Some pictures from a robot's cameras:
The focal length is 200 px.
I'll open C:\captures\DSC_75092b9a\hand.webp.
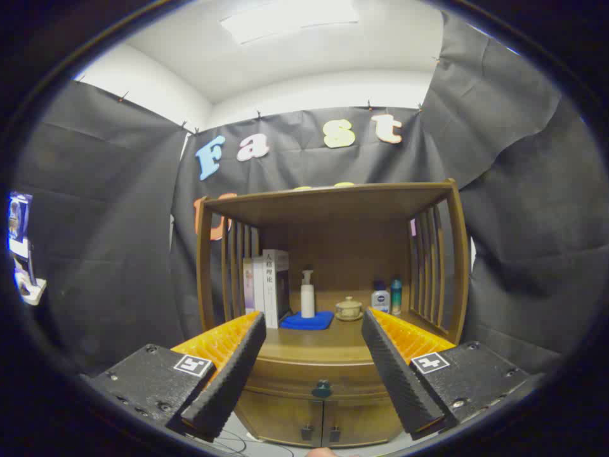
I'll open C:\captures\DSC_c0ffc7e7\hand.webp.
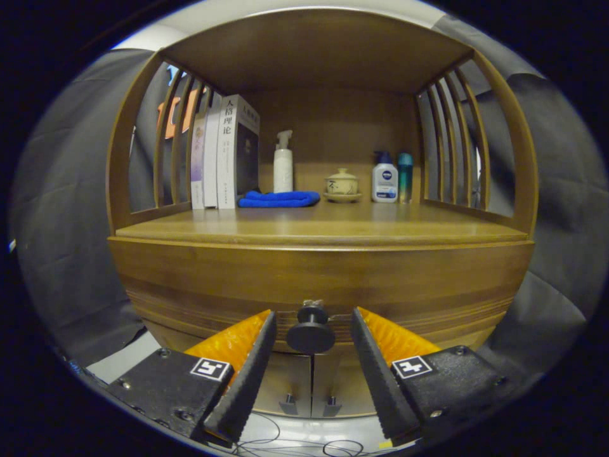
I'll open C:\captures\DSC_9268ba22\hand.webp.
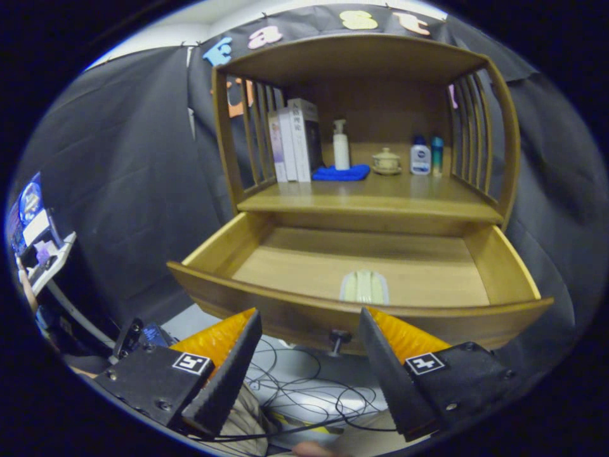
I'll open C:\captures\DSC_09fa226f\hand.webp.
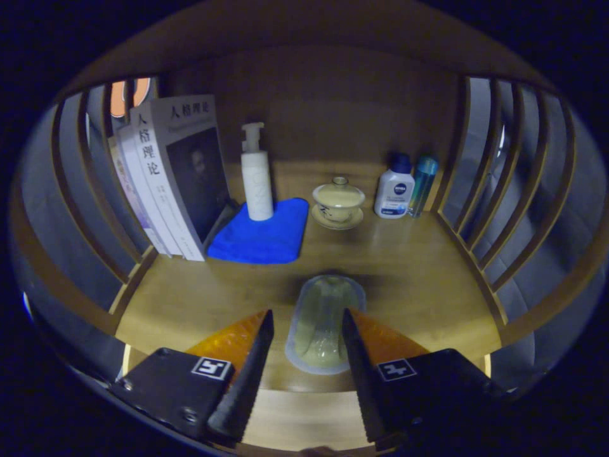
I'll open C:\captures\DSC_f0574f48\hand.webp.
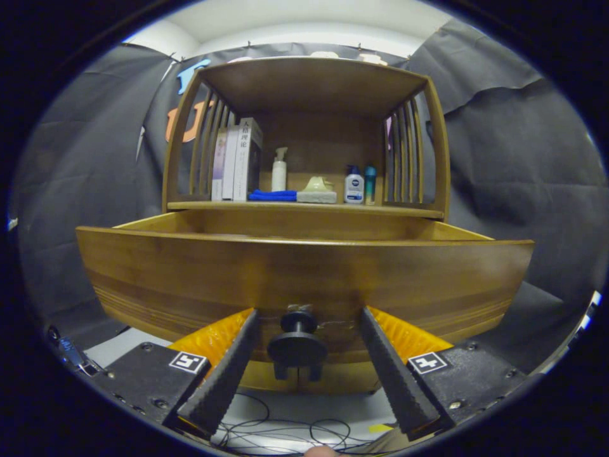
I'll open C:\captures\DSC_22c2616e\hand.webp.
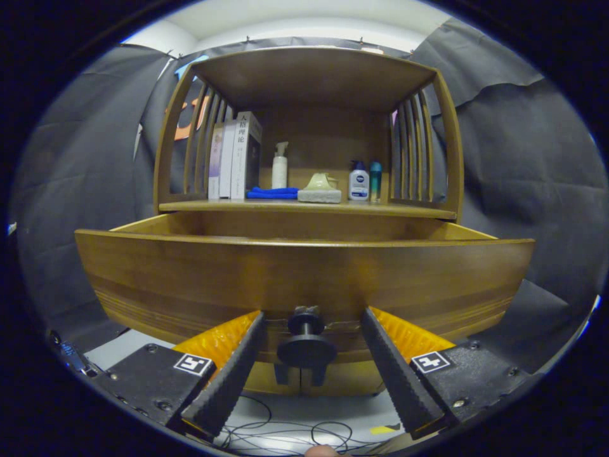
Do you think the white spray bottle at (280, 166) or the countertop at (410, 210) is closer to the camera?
the countertop
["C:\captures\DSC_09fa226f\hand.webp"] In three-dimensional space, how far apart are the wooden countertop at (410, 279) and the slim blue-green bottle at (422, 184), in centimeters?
~20.0 centimetres
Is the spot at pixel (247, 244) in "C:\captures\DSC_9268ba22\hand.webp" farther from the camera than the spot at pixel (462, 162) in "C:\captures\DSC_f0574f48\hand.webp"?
no
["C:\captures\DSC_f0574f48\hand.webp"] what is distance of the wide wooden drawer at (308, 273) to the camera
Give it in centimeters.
~13.3 centimetres
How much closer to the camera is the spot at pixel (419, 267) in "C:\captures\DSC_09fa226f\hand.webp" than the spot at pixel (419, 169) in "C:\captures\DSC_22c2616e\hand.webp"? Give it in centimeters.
15.5 centimetres
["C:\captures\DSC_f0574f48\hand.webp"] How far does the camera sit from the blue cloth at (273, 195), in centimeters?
~52.2 centimetres
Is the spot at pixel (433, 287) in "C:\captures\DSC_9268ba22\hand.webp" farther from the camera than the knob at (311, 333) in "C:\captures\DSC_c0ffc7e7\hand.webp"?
yes
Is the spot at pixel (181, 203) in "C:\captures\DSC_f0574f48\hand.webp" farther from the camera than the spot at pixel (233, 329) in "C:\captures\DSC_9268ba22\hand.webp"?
yes
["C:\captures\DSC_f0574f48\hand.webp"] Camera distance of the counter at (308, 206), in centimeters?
~32.9 centimetres
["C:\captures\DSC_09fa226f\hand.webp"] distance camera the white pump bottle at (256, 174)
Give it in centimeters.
~29.9 centimetres
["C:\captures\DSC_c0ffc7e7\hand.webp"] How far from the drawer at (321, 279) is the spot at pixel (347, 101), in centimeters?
~51.8 centimetres
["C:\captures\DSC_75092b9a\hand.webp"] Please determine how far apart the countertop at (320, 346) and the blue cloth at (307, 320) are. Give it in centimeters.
~15.4 centimetres
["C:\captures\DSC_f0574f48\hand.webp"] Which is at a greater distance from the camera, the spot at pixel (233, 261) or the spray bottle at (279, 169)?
the spray bottle at (279, 169)
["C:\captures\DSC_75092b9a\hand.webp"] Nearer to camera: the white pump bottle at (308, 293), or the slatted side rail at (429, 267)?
the slatted side rail
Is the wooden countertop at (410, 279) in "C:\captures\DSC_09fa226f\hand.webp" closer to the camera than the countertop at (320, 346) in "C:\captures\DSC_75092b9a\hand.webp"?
yes
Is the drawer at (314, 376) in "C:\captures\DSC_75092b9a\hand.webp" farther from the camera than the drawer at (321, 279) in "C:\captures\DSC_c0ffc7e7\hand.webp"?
yes
